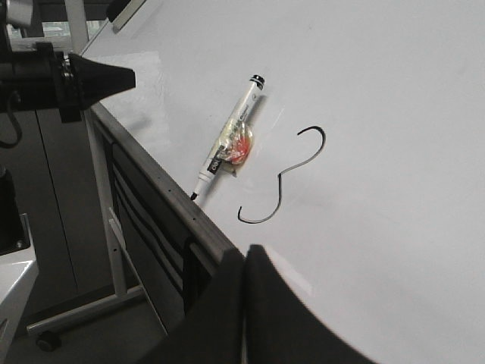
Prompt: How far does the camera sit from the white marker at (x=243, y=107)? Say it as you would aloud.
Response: Thirty-five centimetres.

